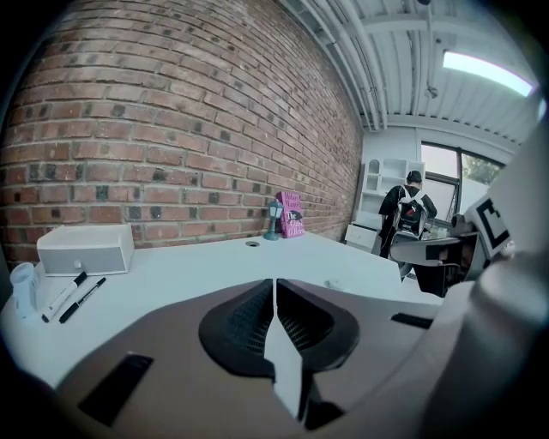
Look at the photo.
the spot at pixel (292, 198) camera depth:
71.4 cm
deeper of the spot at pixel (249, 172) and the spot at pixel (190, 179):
The spot at pixel (249, 172)
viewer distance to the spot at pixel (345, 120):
121.6 cm
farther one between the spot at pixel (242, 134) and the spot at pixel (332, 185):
The spot at pixel (332, 185)
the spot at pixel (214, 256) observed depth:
36.7 cm
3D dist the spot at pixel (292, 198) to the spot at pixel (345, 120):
139.5 cm
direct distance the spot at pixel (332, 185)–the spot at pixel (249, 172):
99.1 cm
